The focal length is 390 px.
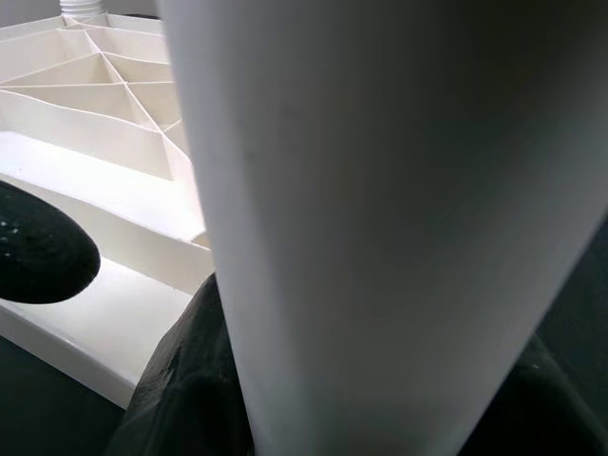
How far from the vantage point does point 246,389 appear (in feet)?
0.200

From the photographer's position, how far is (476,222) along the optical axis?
0.048m

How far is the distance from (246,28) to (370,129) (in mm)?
19

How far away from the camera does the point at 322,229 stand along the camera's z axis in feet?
0.165

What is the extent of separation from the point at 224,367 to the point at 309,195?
0.030m

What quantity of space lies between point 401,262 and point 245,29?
3.5cm

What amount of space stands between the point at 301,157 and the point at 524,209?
0.098 ft

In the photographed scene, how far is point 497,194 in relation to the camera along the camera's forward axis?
47 millimetres

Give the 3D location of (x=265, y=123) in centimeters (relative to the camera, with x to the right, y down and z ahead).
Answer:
(-0.5, -1.3, 4.7)

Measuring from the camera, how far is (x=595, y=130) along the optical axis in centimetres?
4.5

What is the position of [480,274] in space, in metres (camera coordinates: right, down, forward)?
(0.025, 0.007, 0.052)

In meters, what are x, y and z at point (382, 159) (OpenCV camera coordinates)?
(0.009, -0.008, 0.044)

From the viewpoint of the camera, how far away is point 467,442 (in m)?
0.061

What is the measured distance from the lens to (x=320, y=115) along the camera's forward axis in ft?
0.143

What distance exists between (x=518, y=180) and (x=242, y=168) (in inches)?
1.40

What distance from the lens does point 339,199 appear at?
4.7 centimetres

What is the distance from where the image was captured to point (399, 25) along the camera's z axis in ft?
0.124
